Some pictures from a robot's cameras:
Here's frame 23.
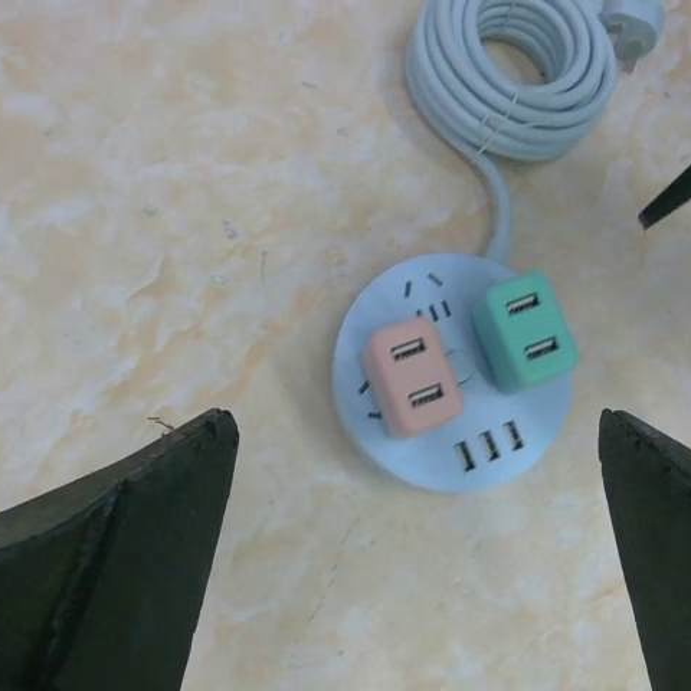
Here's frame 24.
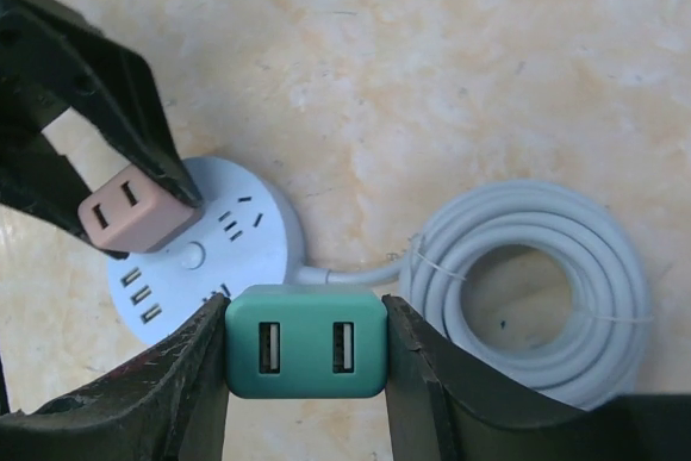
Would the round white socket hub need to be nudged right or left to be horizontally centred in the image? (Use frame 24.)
Right
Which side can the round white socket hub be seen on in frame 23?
Right
